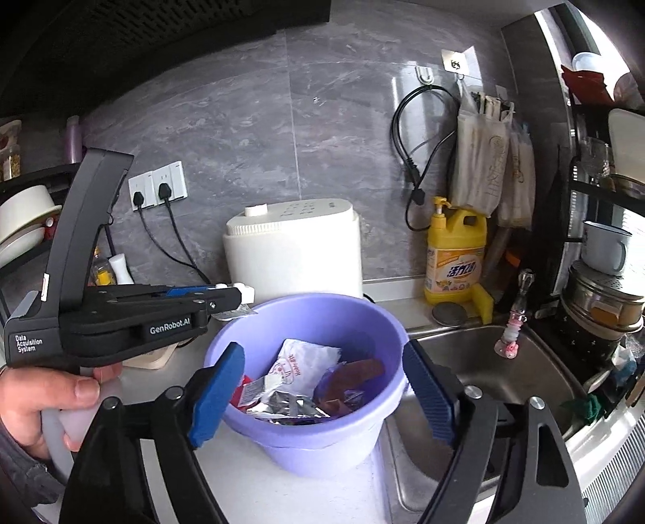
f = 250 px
| the round lilac plastic bucket @ (306, 439) depth | 13.6 cm |
| the point at (153, 313) depth value | 8.9 cm |
| the point at (319, 429) camera range | 13.9 cm |
| viewer distance to the point at (336, 121) | 43.3 cm |
| the point at (427, 78) depth value | 37.7 cm |
| more remote of the point at (327, 158) and the point at (263, 417) | the point at (327, 158) |
